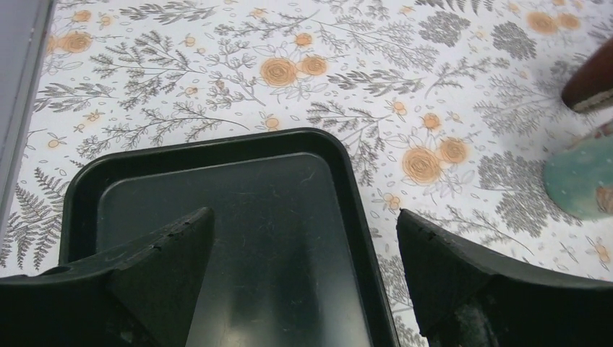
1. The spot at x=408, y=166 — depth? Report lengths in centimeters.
31.2
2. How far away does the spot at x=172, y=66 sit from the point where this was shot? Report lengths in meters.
0.334
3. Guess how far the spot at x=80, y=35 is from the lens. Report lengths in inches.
13.4
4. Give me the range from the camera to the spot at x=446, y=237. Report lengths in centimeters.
10.5
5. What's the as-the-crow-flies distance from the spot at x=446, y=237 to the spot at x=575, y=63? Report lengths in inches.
17.0
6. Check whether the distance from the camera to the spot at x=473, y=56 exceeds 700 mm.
nope
